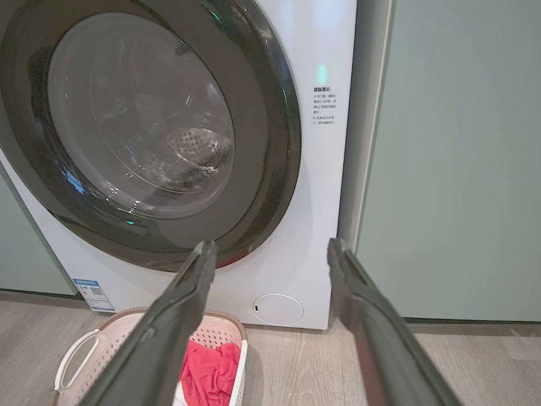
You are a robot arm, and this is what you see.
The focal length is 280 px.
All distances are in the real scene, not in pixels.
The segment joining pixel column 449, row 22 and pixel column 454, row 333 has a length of 64.8 cm.
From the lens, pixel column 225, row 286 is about 57.5 cm away.
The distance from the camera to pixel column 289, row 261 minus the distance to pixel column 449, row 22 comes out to 21.4 cm.
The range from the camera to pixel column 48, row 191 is 45.4 cm.
